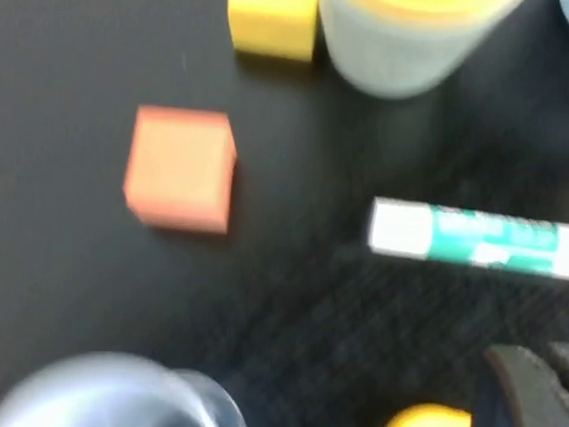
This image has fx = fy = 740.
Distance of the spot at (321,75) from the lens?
34.4 cm.
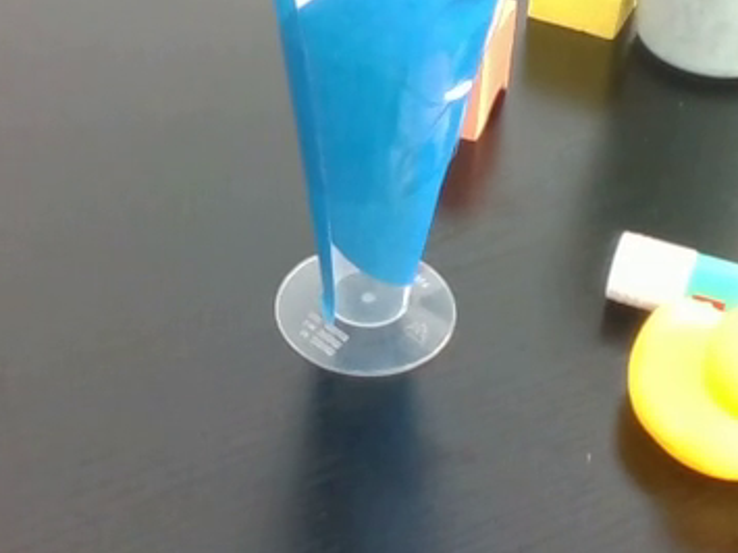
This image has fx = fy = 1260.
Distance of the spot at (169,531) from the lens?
31.2 cm.
